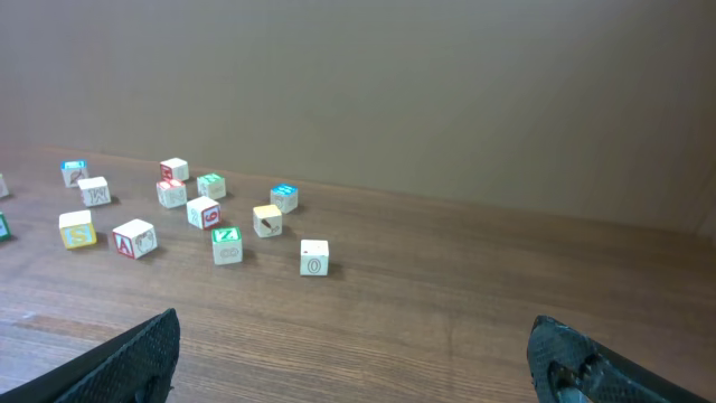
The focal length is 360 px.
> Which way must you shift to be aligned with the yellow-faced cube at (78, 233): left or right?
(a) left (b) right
(a) left
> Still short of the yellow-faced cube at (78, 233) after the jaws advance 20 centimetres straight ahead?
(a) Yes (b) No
(a) Yes
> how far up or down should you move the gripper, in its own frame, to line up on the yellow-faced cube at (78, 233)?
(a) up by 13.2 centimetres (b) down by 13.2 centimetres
(b) down by 13.2 centimetres
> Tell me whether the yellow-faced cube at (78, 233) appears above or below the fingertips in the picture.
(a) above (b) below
(a) above
